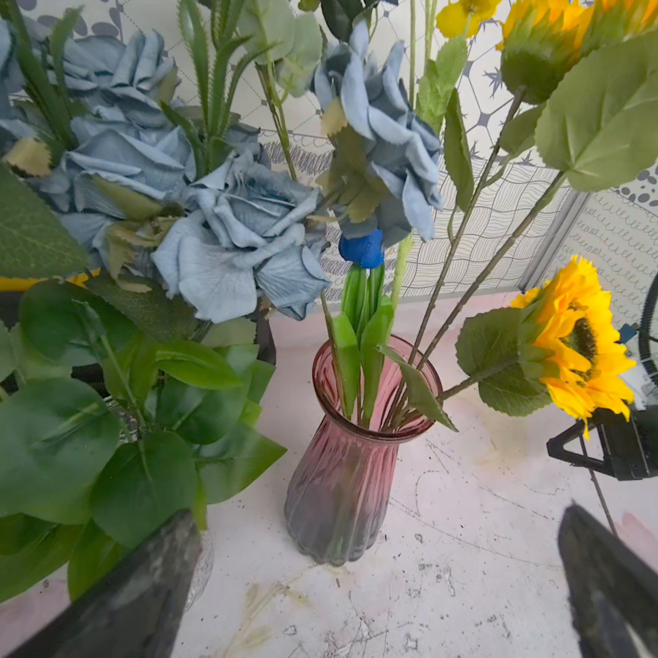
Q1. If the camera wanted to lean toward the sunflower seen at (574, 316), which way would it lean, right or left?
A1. Right.

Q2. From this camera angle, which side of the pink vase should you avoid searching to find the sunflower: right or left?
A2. Left.

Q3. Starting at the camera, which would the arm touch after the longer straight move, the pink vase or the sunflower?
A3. The pink vase.

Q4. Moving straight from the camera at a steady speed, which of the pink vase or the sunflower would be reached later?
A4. The pink vase.

